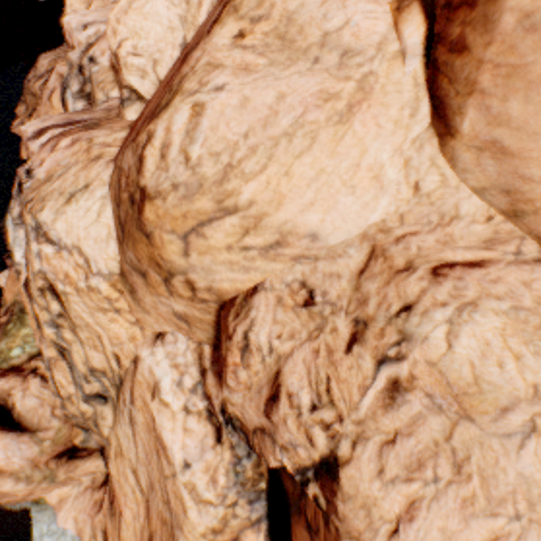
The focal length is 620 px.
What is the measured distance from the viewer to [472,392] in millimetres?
5694

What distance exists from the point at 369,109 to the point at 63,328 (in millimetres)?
6502

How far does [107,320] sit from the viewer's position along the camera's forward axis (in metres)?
9.80

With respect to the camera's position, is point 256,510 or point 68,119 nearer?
point 256,510

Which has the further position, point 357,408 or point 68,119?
point 68,119

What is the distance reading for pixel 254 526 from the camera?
366 inches

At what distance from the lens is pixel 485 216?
22.6ft

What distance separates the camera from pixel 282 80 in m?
7.42

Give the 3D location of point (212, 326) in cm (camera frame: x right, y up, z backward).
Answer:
(-73, -66, -816)

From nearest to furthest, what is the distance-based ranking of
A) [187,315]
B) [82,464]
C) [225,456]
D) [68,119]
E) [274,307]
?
1. [274,307]
2. [187,315]
3. [225,456]
4. [68,119]
5. [82,464]

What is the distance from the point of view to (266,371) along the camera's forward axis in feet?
22.9

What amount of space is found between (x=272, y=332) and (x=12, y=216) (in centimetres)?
677

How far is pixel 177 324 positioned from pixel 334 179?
315 cm

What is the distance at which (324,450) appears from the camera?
6.16 metres

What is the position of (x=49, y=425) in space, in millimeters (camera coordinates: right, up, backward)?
(-4736, -3201, -14175)

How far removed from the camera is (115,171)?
9122 millimetres

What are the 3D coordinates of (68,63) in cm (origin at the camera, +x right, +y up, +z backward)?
(-504, 523, -1499)

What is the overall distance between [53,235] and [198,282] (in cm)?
325

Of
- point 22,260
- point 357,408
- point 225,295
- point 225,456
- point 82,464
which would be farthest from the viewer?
point 82,464

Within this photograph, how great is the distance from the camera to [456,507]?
546 cm

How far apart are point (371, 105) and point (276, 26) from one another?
5.66ft

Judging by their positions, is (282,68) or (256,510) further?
(256,510)

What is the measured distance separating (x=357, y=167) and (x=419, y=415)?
2.90m
